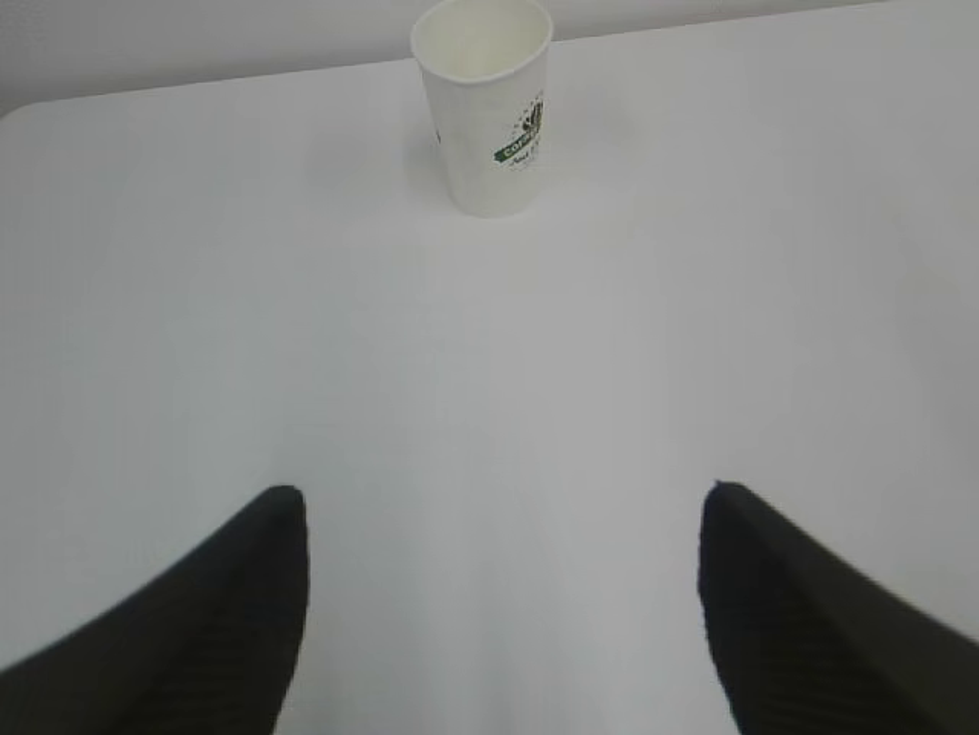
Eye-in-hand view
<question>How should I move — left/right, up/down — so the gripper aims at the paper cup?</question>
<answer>7 mm left and 45 mm up</answer>
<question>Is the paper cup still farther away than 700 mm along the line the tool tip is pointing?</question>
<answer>no</answer>
